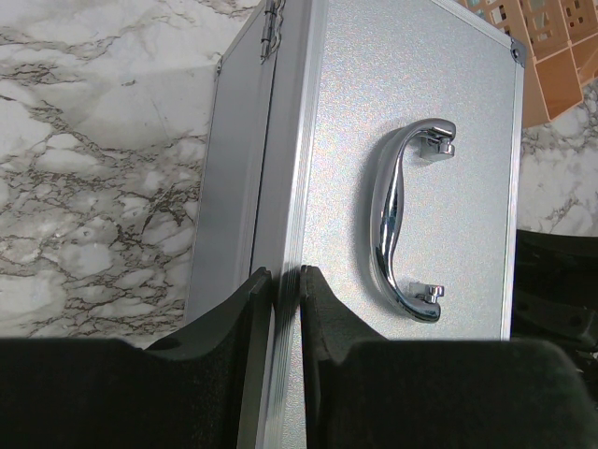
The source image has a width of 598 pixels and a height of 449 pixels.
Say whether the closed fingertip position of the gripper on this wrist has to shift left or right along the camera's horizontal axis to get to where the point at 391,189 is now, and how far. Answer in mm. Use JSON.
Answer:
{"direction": "right", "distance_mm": 46}

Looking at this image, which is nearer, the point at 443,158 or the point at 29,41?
the point at 443,158

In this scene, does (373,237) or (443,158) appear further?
(443,158)

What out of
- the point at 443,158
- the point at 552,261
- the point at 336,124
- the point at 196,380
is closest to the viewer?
the point at 196,380

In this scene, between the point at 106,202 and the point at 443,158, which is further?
the point at 106,202

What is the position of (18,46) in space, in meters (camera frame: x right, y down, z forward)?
(-0.182, -0.117, 0.233)

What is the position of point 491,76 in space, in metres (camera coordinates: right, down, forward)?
(0.110, -0.089, 0.211)

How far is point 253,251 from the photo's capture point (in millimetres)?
169

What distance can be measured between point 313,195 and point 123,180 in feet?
0.56

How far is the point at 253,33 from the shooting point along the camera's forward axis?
8.10 inches

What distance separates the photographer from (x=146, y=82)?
0.27 m

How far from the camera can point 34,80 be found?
236 millimetres

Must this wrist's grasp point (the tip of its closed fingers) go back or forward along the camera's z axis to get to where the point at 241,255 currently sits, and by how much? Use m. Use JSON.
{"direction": "forward", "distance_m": 0.032}

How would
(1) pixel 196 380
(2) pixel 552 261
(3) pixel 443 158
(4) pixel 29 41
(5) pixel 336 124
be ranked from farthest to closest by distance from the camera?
(2) pixel 552 261, (4) pixel 29 41, (3) pixel 443 158, (5) pixel 336 124, (1) pixel 196 380

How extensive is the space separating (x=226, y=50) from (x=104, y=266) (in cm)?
17.9

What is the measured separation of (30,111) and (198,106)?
110 mm

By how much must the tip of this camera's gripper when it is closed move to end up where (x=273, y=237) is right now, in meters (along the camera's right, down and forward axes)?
(-0.005, -0.015, 0.004)

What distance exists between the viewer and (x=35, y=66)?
23.7 cm

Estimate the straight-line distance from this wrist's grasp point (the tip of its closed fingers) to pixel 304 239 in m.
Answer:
0.02

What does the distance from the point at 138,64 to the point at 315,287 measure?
0.24 meters

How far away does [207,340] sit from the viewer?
75 millimetres

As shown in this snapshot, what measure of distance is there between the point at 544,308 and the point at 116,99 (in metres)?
0.34

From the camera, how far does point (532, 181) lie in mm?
516

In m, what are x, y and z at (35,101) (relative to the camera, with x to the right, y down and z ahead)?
(-0.174, -0.083, 0.236)

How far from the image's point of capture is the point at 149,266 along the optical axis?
268mm

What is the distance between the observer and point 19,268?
231 mm

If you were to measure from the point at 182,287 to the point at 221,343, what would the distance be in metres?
0.22
